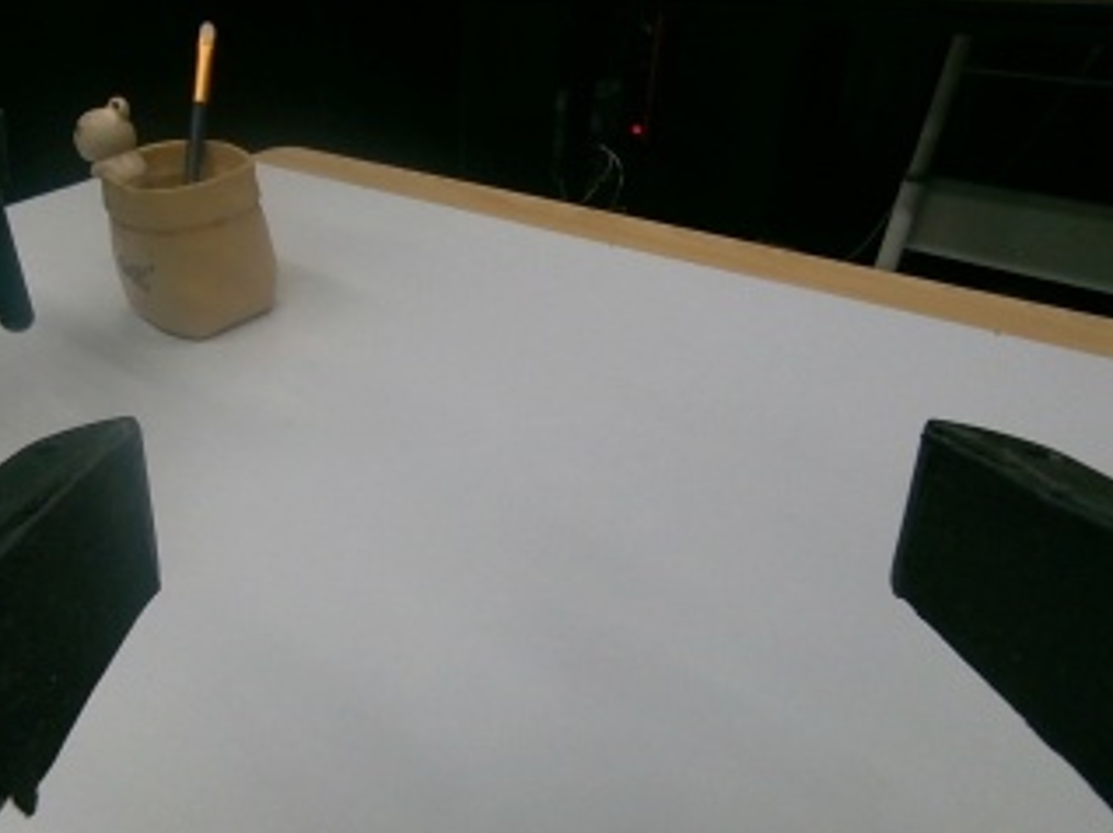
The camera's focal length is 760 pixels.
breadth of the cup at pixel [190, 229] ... 2.8 inches
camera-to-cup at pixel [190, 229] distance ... 13.5 inches
